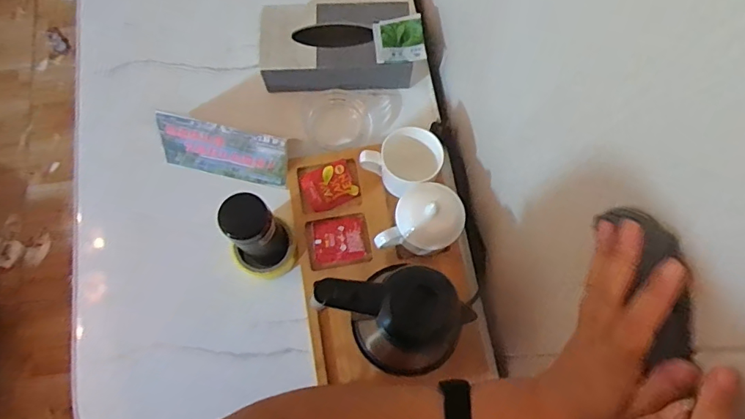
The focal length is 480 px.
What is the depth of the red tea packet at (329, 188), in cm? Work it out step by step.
Endpoints: (301, 195), (356, 178)
Actual size: about 9.1 cm
Apparent size = sqrt((356 - 301)^2 + (195 - 178)^2) = 58 px
Depth = focal length * actual size / apparent size = 480 * 9.1 / 58 = 75.3 cm
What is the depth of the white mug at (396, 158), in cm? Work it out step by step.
Endpoints: (370, 171), (432, 132)
Actual size: about 10.7 cm
Apparent size = sqrt((432 - 370)^2 + (171 - 132)^2) = 73 px
Depth = focal length * actual size / apparent size = 480 * 10.7 / 73 = 70.4 cm
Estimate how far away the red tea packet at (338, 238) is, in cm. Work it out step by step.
Endpoints: (310, 247), (367, 238)
Actual size: about 8.6 cm
Apparent size = sqrt((367 - 310)^2 + (247 - 238)^2) = 58 px
Depth = focal length * actual size / apparent size = 480 * 8.6 / 58 = 71.2 cm
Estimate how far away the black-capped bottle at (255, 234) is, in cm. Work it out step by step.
Endpoints: (236, 193), (277, 276)
Actual size: about 13.0 cm
Apparent size = sqrt((277 - 236)^2 + (276 - 193)^2) = 93 px
Depth = focal length * actual size / apparent size = 480 * 13.0 / 93 = 67.1 cm
